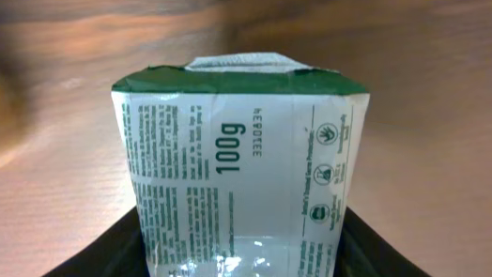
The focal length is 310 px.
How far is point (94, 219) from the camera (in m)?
0.15
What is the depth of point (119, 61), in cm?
12.9
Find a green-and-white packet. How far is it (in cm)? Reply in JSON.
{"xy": [241, 122], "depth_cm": 6.0}
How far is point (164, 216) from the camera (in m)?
0.07
